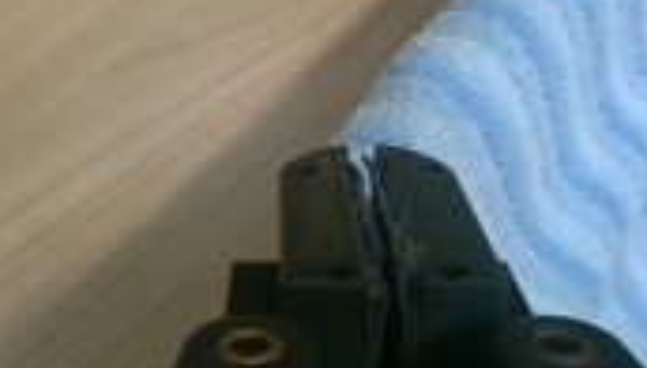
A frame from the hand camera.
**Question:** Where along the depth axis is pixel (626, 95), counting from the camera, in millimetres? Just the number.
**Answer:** 195

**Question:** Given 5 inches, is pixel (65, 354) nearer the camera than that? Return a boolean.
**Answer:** false

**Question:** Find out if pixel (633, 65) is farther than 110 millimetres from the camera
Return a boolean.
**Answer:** true

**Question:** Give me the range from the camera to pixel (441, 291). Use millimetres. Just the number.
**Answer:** 82

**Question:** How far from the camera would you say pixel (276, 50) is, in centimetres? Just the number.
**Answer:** 19.6

